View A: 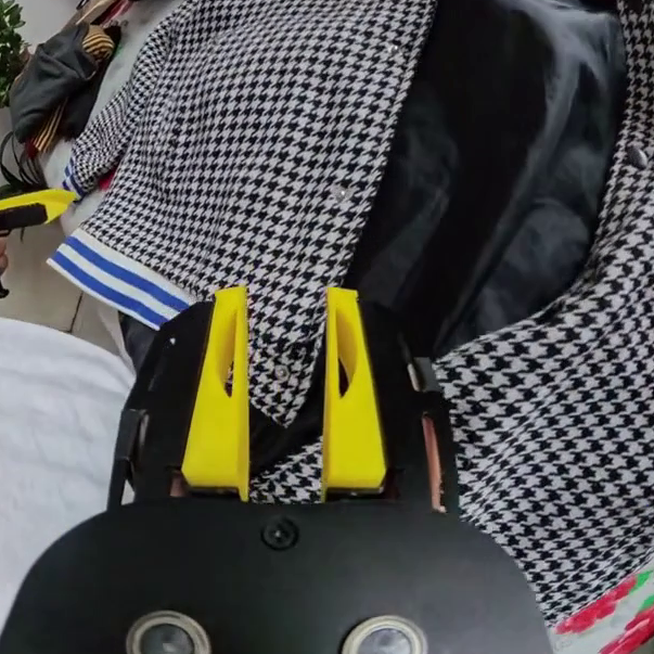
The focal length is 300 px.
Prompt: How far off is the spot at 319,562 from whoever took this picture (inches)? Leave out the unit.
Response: 1.7

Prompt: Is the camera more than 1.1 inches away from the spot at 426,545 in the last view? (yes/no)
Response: yes

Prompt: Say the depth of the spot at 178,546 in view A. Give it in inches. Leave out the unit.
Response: 1.6

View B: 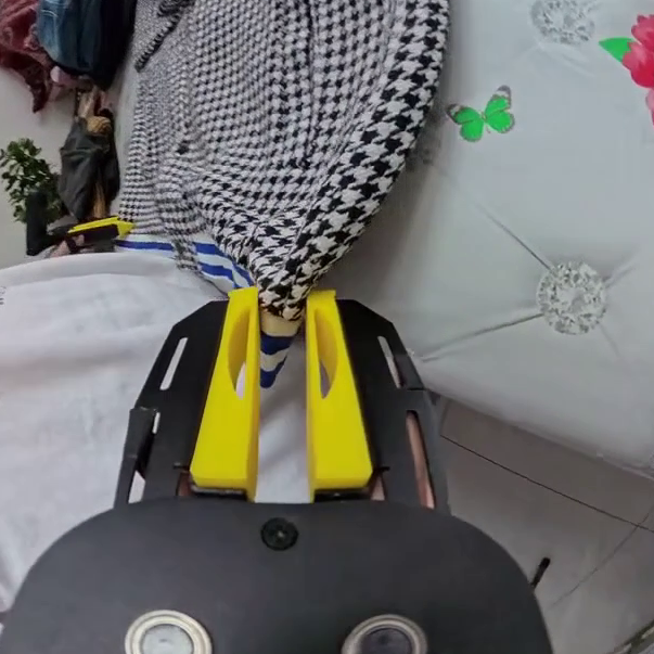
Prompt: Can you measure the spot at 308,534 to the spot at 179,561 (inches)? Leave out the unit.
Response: 0.9

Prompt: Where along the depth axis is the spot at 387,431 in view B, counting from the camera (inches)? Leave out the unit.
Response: 2.9

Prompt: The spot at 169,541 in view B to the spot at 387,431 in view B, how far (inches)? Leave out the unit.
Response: 2.1

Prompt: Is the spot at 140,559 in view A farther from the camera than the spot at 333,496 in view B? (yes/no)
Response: no

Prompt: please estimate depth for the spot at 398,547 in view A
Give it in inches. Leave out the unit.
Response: 1.9

